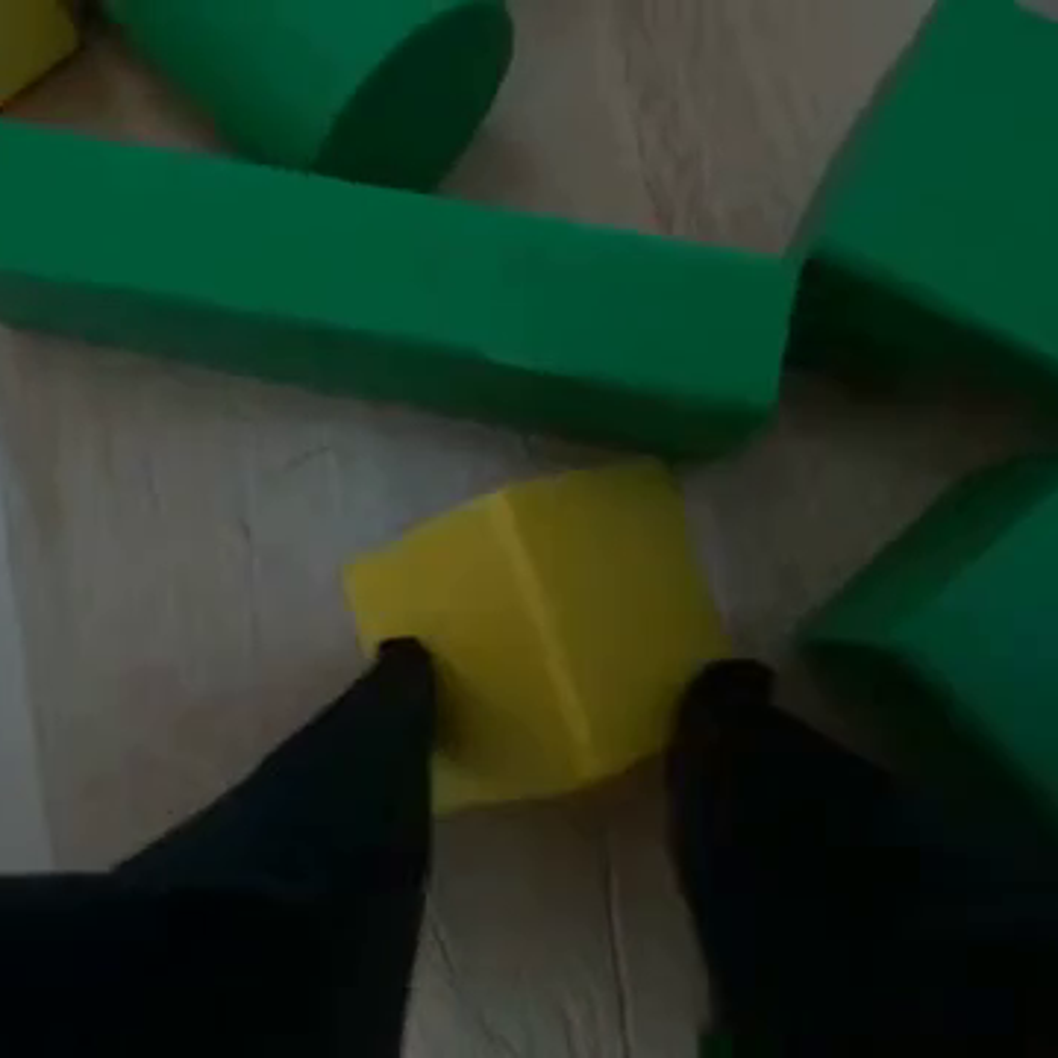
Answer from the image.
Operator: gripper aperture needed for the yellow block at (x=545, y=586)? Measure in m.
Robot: 0.031
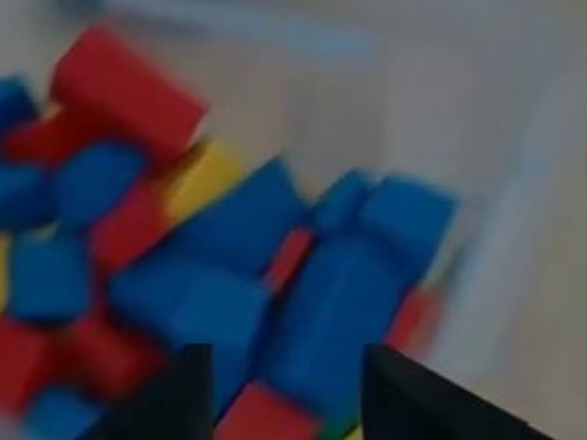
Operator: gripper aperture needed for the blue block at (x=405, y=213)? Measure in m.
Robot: 0.032
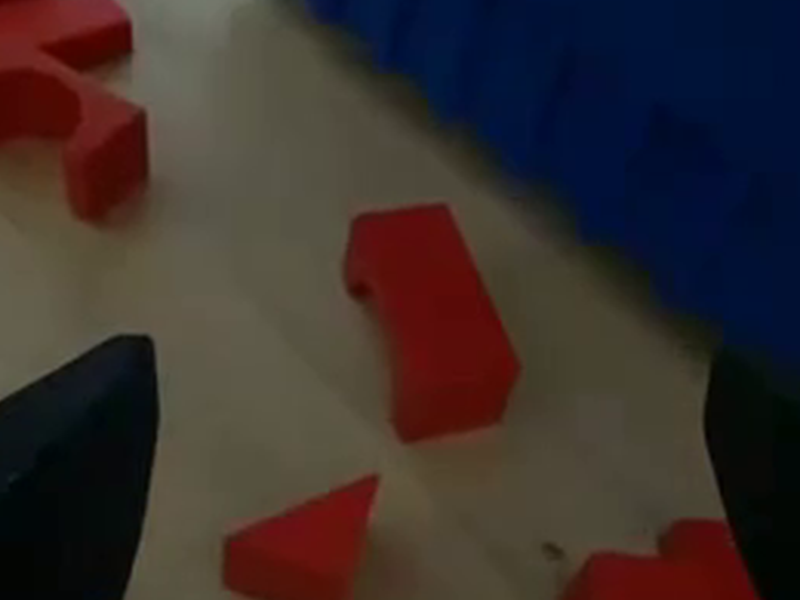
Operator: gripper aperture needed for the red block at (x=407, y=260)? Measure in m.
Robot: 0.031
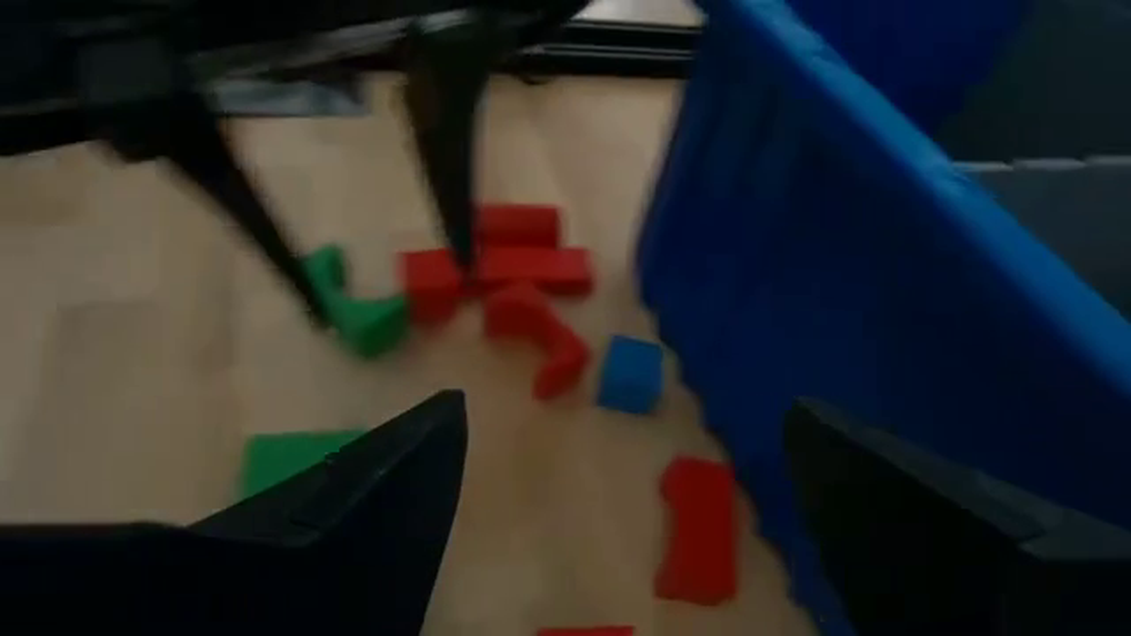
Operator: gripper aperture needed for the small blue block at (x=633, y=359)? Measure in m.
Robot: 0.034
